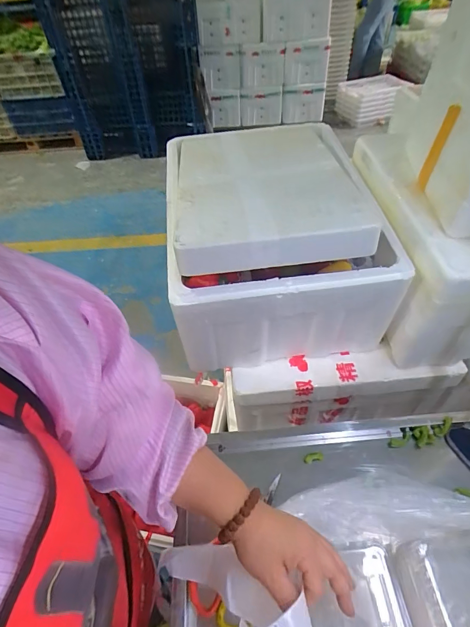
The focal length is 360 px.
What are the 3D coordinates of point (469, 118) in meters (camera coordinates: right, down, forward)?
(0.393, -0.327, 0.607)

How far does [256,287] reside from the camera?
0.63 metres

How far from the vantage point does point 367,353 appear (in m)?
0.82

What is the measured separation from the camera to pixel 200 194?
2.344 ft

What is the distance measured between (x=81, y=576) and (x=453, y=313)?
66.4 centimetres

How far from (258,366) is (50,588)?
24.89 inches

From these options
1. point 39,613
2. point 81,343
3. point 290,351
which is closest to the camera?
point 39,613

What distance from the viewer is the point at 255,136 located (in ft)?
3.18

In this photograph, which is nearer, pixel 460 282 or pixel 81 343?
pixel 81 343

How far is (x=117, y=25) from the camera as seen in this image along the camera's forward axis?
2.09 m

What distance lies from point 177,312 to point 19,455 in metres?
0.42

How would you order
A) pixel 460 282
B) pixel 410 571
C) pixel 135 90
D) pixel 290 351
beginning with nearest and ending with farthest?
pixel 410 571 < pixel 460 282 < pixel 290 351 < pixel 135 90

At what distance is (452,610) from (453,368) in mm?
486

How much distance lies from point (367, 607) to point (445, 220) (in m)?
0.62

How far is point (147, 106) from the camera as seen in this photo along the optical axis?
2.50m

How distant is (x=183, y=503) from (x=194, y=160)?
0.73 meters

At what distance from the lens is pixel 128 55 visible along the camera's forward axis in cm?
227.5

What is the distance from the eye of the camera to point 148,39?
84.53 inches

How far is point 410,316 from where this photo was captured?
0.71 metres

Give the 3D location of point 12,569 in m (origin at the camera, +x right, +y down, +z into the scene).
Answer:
(-0.118, 0.136, 0.191)

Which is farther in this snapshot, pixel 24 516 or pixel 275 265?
pixel 275 265

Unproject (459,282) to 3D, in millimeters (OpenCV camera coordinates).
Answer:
(368, -50, 592)

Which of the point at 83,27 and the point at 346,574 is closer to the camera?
the point at 346,574
